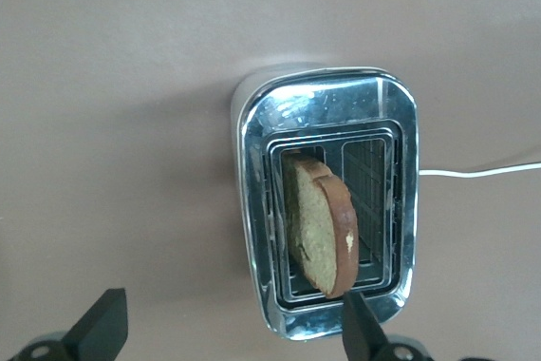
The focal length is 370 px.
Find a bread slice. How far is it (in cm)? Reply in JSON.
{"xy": [321, 214], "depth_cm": 27.9}
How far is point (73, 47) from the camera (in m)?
0.42
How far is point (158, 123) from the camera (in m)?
0.46
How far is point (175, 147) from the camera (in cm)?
46.6
